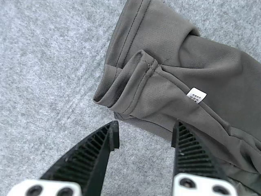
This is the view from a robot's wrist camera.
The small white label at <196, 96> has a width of 1.1 cm.
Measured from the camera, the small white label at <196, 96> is 18.4 cm away.
